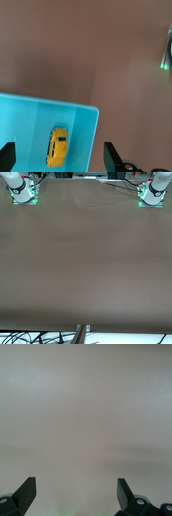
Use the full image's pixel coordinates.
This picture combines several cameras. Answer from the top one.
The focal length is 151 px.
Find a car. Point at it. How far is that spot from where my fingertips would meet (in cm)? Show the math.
Where the fingertips would meet: at (59, 144), depth ~ 16.4 cm
Car: at (57, 147), depth ~ 38.2 cm
Forward = object depth - fingertip depth = 38.2 - 16.4 = 21.8 cm
Right of the fingertips ~ -2.1 cm
Down from the fingertips ~ 8.9 cm
Straight-line distance = sqrt(forward**2 + right**2 + down**2) = sqrt(21.8**2 + (-2.1)**2 + 8.9**2) = 23.6 cm
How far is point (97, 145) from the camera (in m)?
0.466
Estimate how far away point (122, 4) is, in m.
0.450
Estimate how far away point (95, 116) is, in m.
0.341
